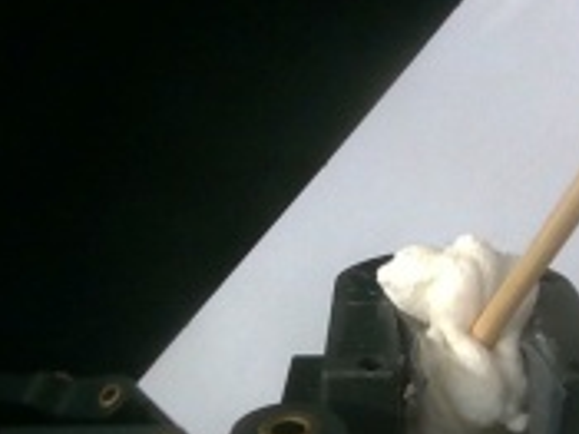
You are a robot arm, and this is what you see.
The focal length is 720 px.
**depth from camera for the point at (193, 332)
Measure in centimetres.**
43.4 centimetres

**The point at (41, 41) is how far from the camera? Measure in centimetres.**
85.3 centimetres

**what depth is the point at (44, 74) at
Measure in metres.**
0.863 metres

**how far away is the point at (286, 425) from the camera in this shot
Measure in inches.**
2.8 inches

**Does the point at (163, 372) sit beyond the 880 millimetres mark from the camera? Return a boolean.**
False

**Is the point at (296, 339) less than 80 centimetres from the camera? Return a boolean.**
True

